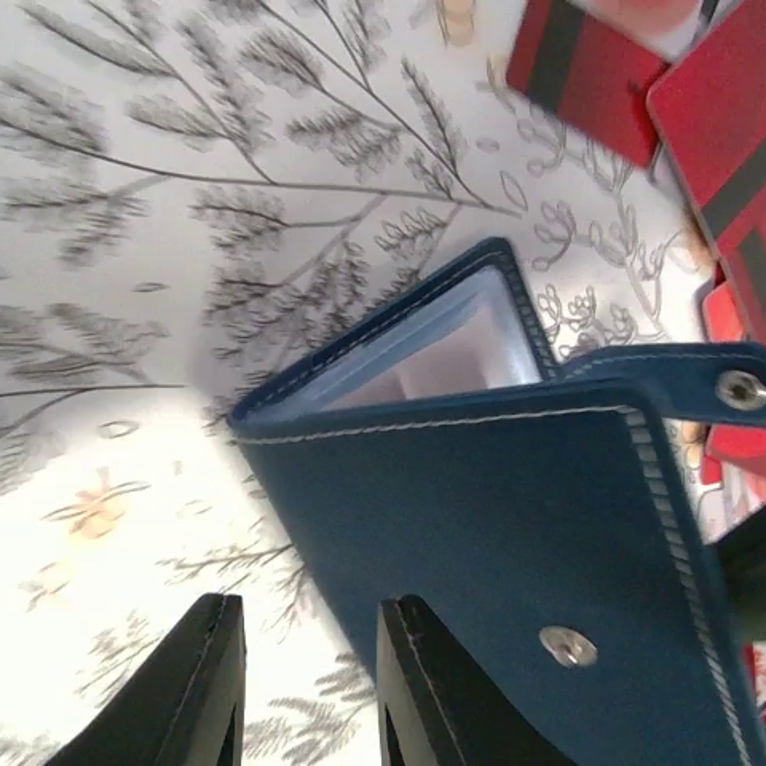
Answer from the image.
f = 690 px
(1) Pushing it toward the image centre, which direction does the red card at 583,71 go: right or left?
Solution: left
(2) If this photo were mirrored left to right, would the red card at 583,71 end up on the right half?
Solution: no
